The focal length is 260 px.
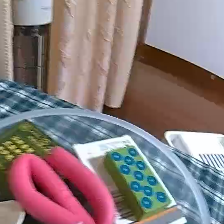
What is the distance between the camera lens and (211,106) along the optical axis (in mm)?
2150

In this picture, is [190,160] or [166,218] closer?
[166,218]

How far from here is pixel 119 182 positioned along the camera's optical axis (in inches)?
7.57

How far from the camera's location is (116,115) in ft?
5.319

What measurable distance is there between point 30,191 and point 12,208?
20mm

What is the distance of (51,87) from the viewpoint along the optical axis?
36.39 inches

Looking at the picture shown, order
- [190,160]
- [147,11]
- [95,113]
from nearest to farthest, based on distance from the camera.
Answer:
[95,113] → [190,160] → [147,11]

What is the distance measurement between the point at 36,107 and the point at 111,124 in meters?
0.101

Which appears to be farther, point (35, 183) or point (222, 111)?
point (222, 111)

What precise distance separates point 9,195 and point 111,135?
144mm

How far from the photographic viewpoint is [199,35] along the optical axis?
7.479 feet

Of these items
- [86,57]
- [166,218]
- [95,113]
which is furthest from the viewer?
[86,57]

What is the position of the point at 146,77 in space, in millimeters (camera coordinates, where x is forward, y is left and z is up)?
(2235, -312, 305)

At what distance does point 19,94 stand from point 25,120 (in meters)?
0.113

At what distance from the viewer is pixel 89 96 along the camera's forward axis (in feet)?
4.469

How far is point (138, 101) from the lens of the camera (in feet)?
6.108

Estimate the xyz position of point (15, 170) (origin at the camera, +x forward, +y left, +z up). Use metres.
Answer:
(0.159, 0.064, -0.039)

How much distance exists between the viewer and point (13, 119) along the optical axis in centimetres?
23.3

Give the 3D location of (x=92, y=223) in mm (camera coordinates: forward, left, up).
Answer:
(151, 10, -70)

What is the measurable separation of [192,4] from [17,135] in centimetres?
237.8

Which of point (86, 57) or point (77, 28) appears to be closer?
point (77, 28)

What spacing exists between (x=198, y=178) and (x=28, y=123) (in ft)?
0.613

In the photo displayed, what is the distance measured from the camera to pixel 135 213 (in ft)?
0.584
